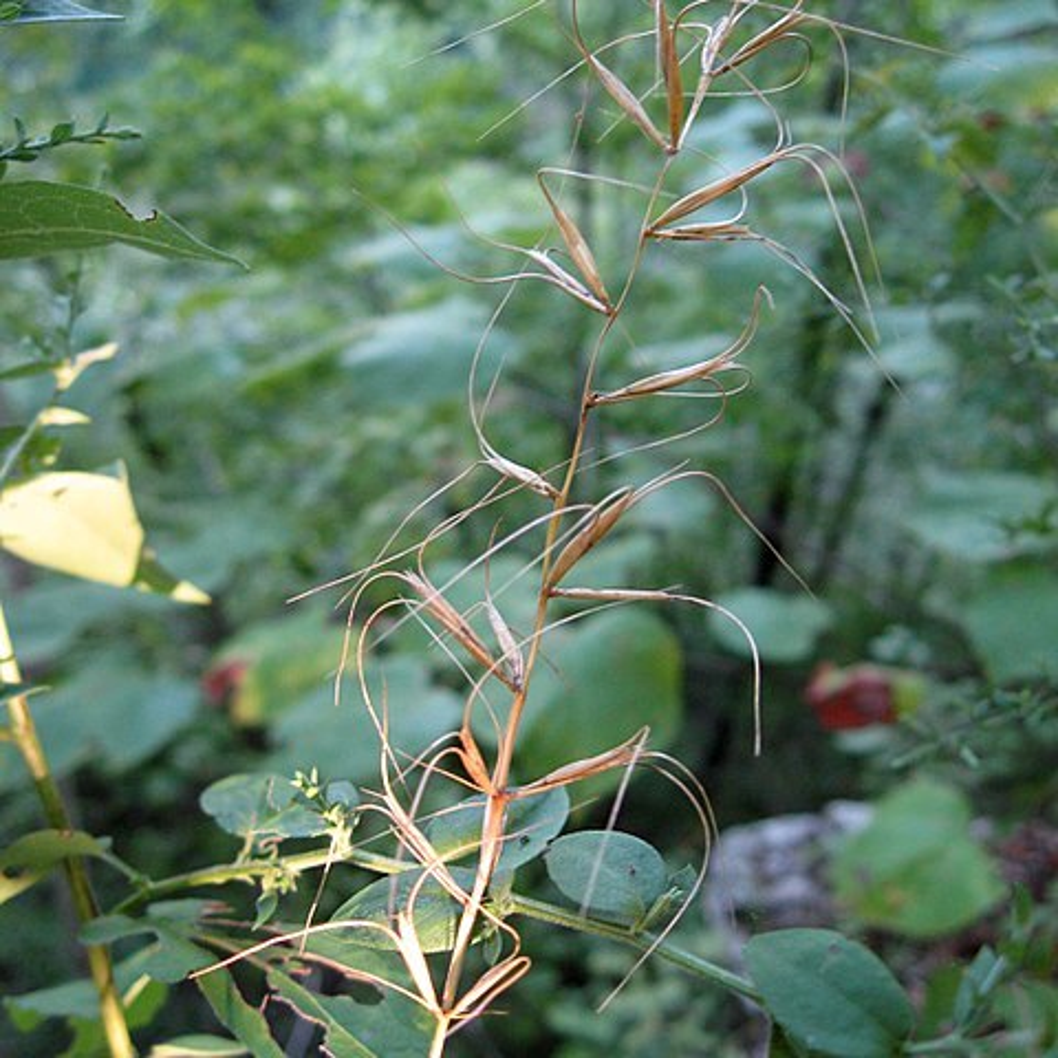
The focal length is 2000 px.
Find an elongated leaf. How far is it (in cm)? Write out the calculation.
Pixel: (609, 873)
Endpoints: (547, 854), (664, 891)
Size in the image = sqrt((664 - 547)^2 + (891 - 854)^2) = 123 px
Actual size ≈ 1.9 cm
Depth = focal length * actual size / size in the image = 2000 * 1.9 / 123 = 30.9 cm
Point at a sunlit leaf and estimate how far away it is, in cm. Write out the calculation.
Pixel: (406, 898)
Endpoints: (331, 920), (470, 887)
Size in the image = sqrt((470 - 331)^2 + (920 - 887)^2) = 143 px
Actual size ≈ 2.2 cm
Depth = focal length * actual size / size in the image = 2000 * 2.2 / 143 = 30.8 cm
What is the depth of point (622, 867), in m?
0.31
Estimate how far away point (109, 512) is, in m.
0.39
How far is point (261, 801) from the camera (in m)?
0.35
